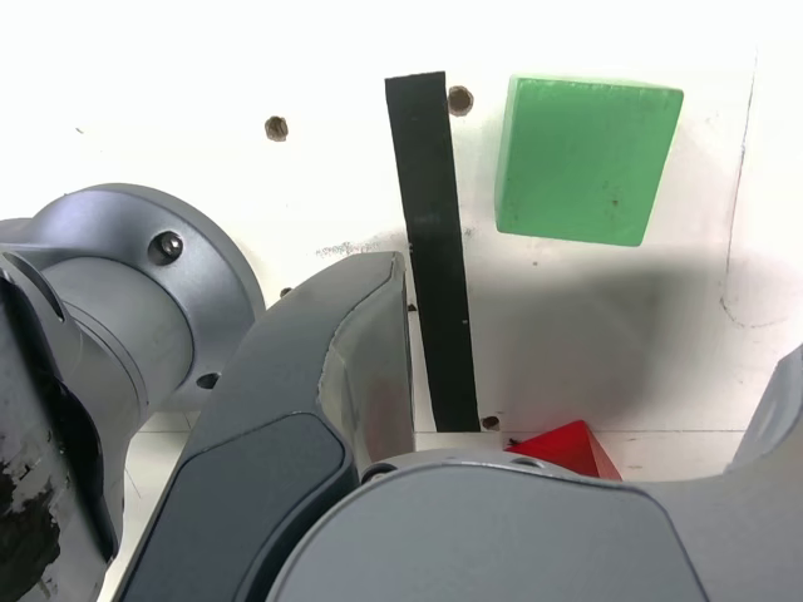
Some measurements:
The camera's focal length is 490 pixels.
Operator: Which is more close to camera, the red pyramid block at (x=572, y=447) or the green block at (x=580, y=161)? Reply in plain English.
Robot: When the red pyramid block at (x=572, y=447) and the green block at (x=580, y=161) are compared by distance to the camera, the closer is the green block.
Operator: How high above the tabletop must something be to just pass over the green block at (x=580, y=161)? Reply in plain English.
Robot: Measured up from the tabletop, the highest point of the green block at (x=580, y=161) is at 1.6 inches.
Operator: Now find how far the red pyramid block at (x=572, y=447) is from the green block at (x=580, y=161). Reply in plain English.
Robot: The distance separating the green block at (x=580, y=161) and the red pyramid block at (x=572, y=447) is roughly 4.9 inches.
